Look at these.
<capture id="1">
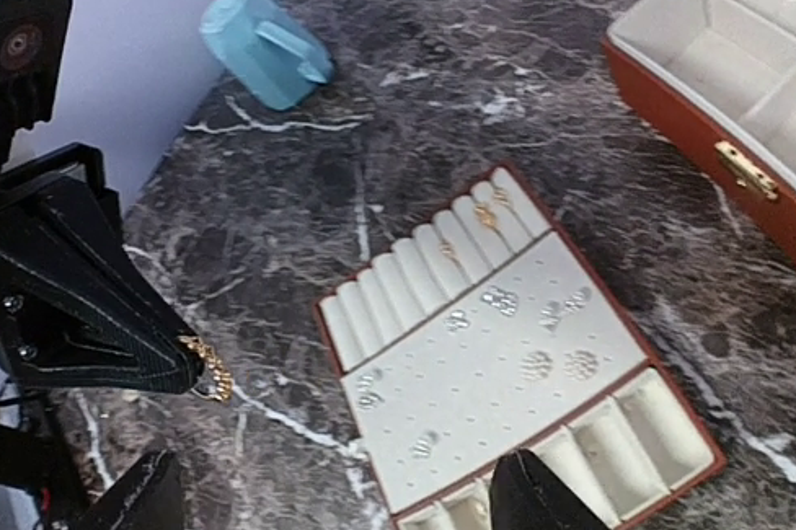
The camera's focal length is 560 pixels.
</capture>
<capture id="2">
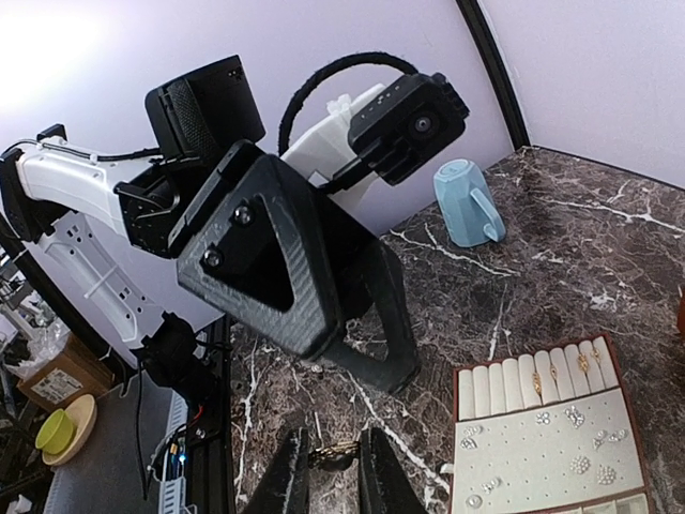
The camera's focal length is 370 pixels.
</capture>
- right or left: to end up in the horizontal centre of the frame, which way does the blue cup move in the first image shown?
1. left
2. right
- 2
